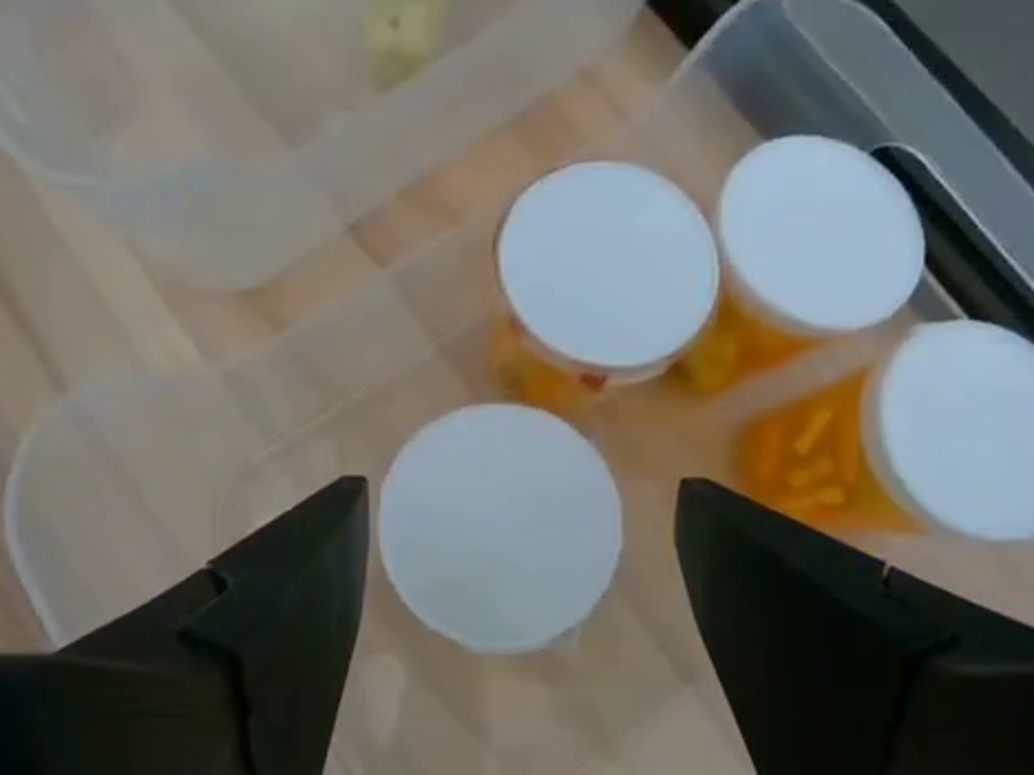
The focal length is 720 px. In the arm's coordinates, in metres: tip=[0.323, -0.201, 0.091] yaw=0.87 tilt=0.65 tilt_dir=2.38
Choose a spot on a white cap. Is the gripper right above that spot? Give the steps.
White cap: pixel (500, 500)
Going straight down, the gripper lands at: (518, 518)
Offset right in the image ≈ -0.004 m
Offset up in the image ≈ 0.003 m
Image right, in the arm's axes = (cos(yaw), sin(yaw)) = (cos(0.87), sin(0.87)) = (0.645, 0.764)
Image up, in the arm's axes = (-sin(yaw), cos(yaw)) = (-0.764, 0.645)
Move = offset right * image right + offset up * image up = -0.004 * (0.645, 0.764) + 0.003 * (-0.764, 0.645) = (-0.005, -0.001) m
Target = tip + move = (0.323, -0.201) + (-0.005, -0.001) = (0.318, -0.202) m
Distance to move = sqrt((-0.005)^2 + (-0.001)^2) = 0.005 m
Lined up (within 0.02 m)? 0.005 < 0.02, so yes
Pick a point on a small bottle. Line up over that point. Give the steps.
Small bottle: pixel (818, 219)
Going straight down, the gripper lands at: (518, 518)
Offset right in the image ≈ 0.064 m
Offset up in the image ≈ 0.062 m
Image right, in the arm's axes = (cos(yaw), sin(yaw)) = (cos(0.87), sin(0.87)) = (0.645, 0.764)
Image up, in the arm's axes = (-sin(yaw), cos(yaw)) = (-0.764, 0.645)
Move = offset right * image right + offset up * image up = 0.064 * (0.645, 0.764) + 0.062 * (-0.764, 0.645) = (-0.006, 0.089) m
Target = tip + move = (0.323, -0.201) + (-0.006, 0.089) = (0.317, -0.112) m
Distance to move = sqrt((-0.006)^2 + 0.089^2) = 0.089 m
Lined up before moving (within 0.02 m)? 0.089 >= 0.02, so no
